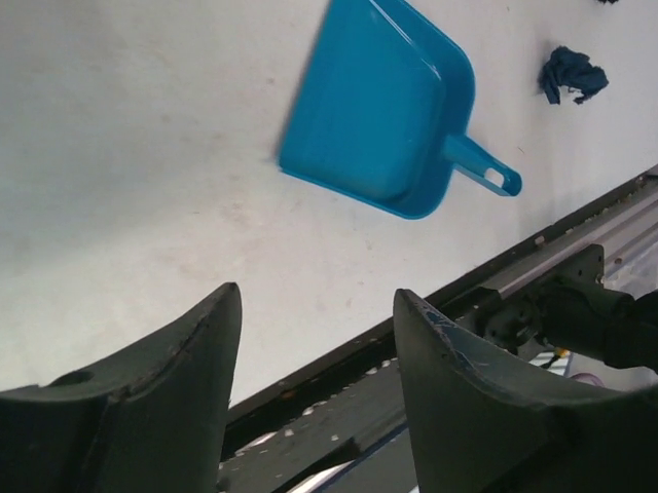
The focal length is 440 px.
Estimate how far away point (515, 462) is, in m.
0.058
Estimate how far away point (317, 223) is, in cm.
26.5
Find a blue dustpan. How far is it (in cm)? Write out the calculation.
Location: (377, 144)
Endpoints: (385, 209), (445, 37)
Span in pixels = sqrt((445 - 385)^2 + (209 - 37)^2) = 182 px
Actual span: about 11.5 cm
Distance from the camera = focal length * actual span / span in pixels = 440 * 11.5 / 182 = 27.8 cm
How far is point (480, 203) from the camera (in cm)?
35.0
